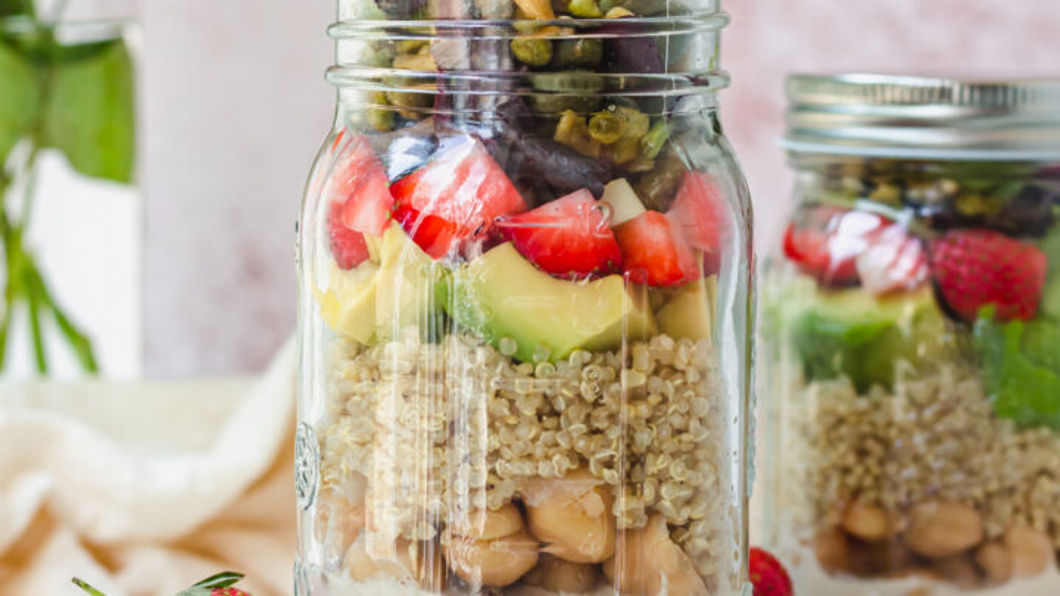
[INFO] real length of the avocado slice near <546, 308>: 0.036 meters.
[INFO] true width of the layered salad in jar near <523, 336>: 0.071 meters.
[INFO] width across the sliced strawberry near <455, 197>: 0.020 meters.
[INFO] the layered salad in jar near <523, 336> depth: 0.356 meters.
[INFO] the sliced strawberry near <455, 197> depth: 0.360 meters.
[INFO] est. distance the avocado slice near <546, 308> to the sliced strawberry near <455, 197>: 0.026 meters.
